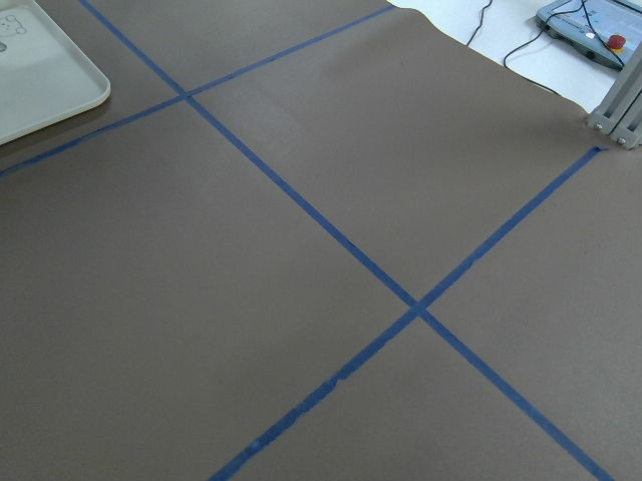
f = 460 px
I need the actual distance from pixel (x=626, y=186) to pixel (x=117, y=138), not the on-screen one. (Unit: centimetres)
approximately 60.0 cm
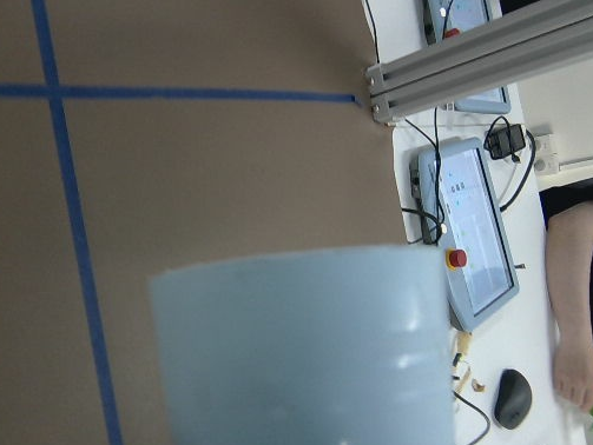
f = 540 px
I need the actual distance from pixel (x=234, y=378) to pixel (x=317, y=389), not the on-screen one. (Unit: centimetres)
approximately 1.5 cm
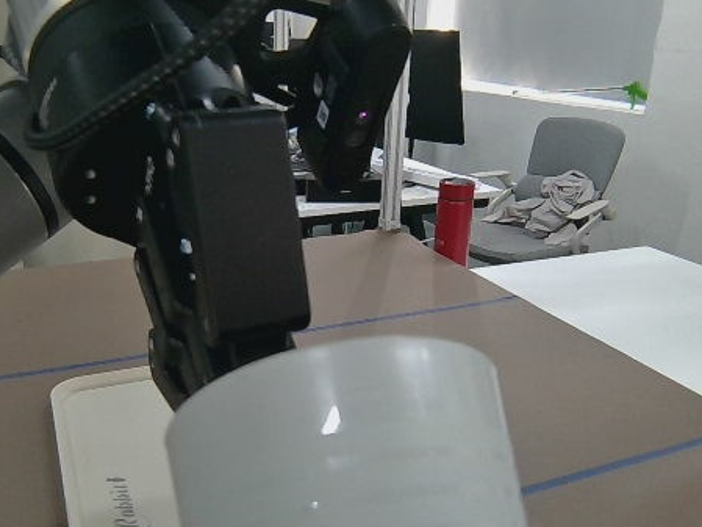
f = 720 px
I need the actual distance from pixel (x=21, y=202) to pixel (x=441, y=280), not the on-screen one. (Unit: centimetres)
approximately 87.9 cm
